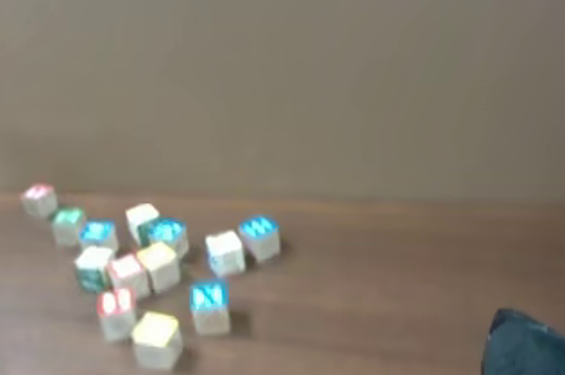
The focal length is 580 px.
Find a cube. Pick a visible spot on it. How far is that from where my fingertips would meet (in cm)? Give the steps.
Where the fingertips would meet: pixel (204, 336), depth ≈ 9.5 cm
Cube: pixel (158, 340), depth ≈ 45.9 cm
Ahead = object depth − fingertip depth = 45.9 − 9.5 = 36.4 cm
Right of the fingertips ≈ -3.7 cm
Down from the fingertips ≈ 13.7 cm
Total distance = √(ahead² + right² + down²) = √(36.4² + (-3.7)² + 13.7²) = 39.1 cm
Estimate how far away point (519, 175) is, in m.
0.596
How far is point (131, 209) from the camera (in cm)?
71.4
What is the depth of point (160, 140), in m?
0.707
